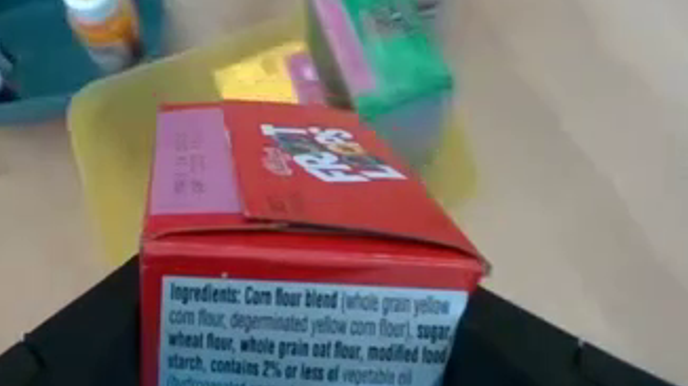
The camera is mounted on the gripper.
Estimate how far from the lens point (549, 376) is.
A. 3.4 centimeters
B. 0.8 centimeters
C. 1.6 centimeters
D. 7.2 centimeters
D. 7.2 centimeters
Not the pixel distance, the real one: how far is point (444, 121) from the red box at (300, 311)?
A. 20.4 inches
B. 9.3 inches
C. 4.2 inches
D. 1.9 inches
B. 9.3 inches
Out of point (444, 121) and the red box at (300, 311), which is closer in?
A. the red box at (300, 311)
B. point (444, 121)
A. the red box at (300, 311)
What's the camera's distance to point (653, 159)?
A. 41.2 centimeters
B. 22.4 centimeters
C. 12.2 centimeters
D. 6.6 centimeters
A. 41.2 centimeters
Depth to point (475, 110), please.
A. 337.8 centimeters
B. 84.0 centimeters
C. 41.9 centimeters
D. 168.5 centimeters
C. 41.9 centimeters
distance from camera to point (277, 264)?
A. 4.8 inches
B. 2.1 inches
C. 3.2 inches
C. 3.2 inches
